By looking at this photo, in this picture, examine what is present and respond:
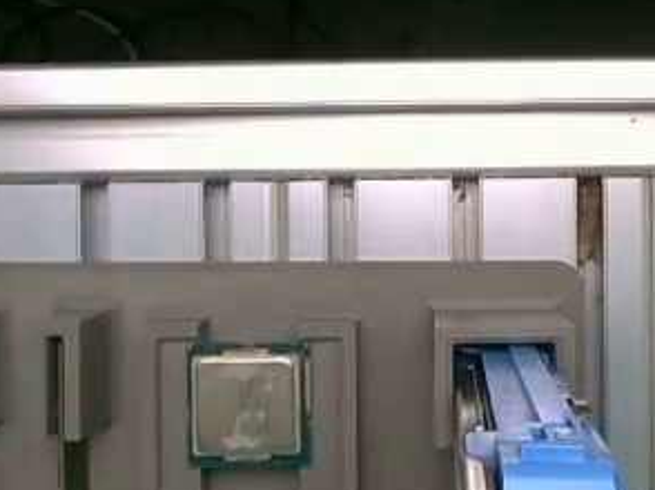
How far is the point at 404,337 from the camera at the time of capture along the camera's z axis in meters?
0.275

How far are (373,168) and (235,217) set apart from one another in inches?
1.85

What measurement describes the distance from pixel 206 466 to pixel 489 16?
907 millimetres

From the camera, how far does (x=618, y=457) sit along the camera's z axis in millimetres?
276

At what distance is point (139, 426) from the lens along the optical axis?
0.926ft

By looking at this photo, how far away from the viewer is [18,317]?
28.8 cm

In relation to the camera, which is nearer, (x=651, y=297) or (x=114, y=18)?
(x=651, y=297)

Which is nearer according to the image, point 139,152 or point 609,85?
point 609,85

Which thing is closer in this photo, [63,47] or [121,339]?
[121,339]

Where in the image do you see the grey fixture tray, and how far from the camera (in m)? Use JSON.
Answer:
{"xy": [27, 297], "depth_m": 0.288}

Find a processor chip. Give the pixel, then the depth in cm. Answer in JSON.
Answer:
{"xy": [250, 404], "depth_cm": 27.1}

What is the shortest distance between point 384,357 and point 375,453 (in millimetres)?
30

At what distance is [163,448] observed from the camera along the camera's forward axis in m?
0.280

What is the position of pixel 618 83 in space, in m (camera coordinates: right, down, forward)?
(0.093, -0.052, 0.270)

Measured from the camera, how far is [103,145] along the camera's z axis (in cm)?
29.4

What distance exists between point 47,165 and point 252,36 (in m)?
0.861

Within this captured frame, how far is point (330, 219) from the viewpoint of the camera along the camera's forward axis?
286 millimetres

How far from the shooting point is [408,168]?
0.923 ft

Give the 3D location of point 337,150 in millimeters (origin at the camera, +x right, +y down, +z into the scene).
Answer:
(4, -31, 284)
